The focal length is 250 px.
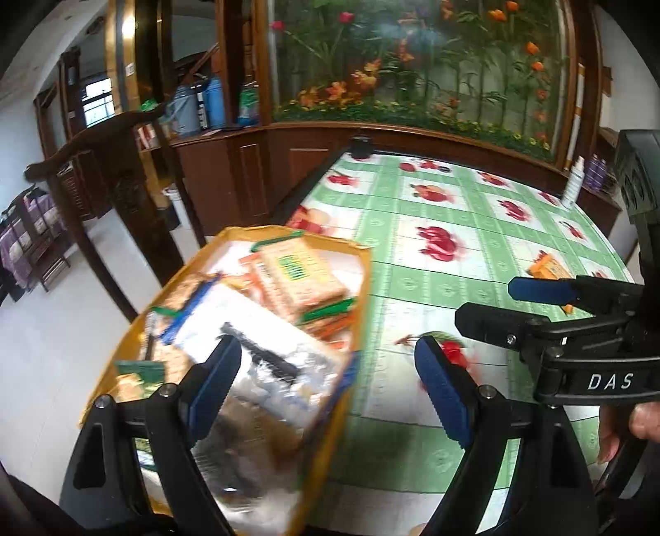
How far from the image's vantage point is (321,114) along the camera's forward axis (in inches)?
46.16

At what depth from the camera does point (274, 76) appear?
107.9 cm

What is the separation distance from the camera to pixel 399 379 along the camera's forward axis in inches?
7.78

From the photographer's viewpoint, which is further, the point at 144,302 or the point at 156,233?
the point at 144,302

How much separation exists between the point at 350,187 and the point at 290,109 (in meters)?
1.06

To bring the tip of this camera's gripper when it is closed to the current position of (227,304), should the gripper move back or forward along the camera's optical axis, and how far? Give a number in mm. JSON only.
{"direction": "forward", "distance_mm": 22}

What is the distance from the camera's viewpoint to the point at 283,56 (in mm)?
998

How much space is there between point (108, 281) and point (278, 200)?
1.29 metres

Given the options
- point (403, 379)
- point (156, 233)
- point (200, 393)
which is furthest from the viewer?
point (156, 233)

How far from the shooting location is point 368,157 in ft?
2.08

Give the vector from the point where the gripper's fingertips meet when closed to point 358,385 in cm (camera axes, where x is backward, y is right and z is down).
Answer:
(-6.5, 2.6, 6.0)

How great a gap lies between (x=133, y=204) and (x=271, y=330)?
1.788ft

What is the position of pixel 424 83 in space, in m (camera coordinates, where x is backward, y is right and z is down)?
(-0.969, 0.505, -0.980)

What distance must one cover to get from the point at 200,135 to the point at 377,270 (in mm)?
1466

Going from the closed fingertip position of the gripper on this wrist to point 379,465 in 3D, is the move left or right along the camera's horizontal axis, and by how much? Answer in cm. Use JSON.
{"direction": "right", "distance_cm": 3.9}

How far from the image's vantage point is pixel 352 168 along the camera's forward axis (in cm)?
56.8

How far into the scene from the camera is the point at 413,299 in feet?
0.87

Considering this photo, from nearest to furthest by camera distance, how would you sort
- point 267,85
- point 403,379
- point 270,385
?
1. point 270,385
2. point 403,379
3. point 267,85

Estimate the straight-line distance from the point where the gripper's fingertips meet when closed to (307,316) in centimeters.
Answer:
5.2

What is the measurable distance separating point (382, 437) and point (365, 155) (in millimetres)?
644

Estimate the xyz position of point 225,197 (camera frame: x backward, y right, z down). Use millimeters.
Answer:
(-1432, -623, -461)

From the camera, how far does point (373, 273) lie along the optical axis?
0.30 metres

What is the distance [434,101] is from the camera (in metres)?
1.02

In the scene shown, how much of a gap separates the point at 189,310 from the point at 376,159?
615 millimetres

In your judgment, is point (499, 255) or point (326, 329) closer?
point (326, 329)

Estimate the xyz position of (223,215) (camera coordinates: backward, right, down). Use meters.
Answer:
(-1.535, -0.677, -0.369)
